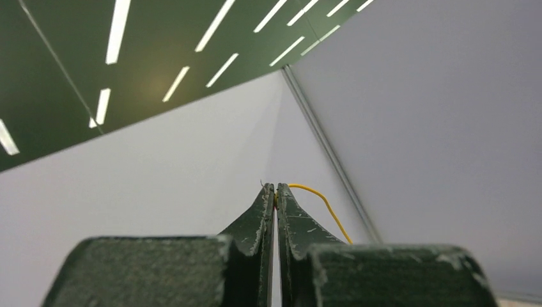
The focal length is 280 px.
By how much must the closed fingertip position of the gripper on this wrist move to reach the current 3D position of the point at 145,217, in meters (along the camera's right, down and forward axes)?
(-0.322, 0.140, 0.531)

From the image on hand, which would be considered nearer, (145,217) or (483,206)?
(145,217)

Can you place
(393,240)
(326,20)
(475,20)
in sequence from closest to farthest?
(475,20) → (393,240) → (326,20)

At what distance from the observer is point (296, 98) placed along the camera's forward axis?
3.530 ft

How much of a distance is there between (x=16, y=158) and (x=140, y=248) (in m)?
2.83

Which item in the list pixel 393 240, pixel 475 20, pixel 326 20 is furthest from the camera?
pixel 326 20

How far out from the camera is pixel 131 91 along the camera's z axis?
93.54 inches

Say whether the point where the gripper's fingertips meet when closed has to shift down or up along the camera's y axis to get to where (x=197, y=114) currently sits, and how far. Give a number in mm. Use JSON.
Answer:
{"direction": "up", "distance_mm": 137}

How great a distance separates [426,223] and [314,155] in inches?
17.77

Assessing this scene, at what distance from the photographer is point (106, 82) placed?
7.126ft

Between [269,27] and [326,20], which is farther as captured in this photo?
[326,20]

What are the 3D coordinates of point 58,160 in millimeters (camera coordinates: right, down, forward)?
(-486, 15, 611)

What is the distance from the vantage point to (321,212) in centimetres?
99.7

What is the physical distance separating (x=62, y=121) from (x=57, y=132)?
0.368ft

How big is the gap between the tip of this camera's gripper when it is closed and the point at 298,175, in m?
0.84

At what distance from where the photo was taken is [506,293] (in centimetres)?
2.9

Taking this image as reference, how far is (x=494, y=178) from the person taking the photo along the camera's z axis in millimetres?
736

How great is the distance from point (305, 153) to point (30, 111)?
2103 mm

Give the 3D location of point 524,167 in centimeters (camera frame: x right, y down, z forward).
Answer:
(62.0, 3.4, 68.0)

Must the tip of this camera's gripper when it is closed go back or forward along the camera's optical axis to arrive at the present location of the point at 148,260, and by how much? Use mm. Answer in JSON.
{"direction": "back", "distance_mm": 118}

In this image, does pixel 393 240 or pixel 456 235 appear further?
pixel 393 240

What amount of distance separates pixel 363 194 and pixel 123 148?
0.84 m

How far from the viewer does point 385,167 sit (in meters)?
0.96

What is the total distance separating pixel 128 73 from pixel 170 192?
1914 millimetres

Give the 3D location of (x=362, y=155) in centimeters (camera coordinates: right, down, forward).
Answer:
(31.5, 0.6, 100.4)

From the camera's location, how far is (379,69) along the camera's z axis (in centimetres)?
83.6

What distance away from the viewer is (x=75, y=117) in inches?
86.79
